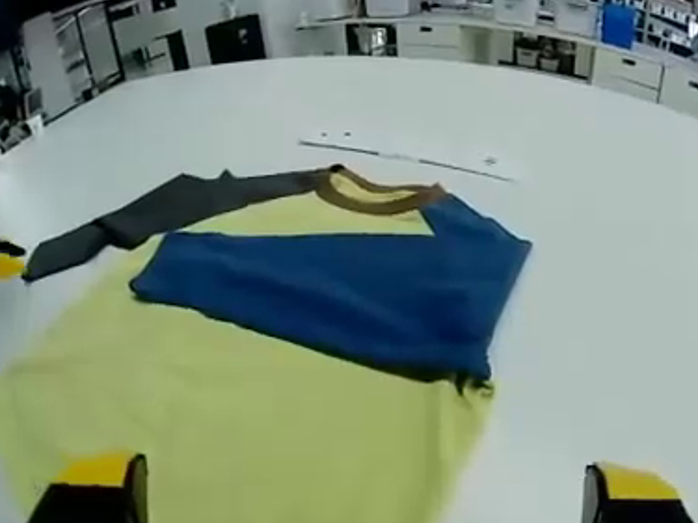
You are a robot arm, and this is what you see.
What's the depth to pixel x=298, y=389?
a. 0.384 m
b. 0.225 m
b

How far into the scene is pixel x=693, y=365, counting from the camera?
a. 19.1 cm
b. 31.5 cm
a

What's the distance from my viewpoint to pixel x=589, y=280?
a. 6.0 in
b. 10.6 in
b

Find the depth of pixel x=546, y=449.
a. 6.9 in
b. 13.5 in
a

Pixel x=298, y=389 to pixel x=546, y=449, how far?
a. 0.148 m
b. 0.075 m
a

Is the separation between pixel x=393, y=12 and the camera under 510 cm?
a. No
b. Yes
b

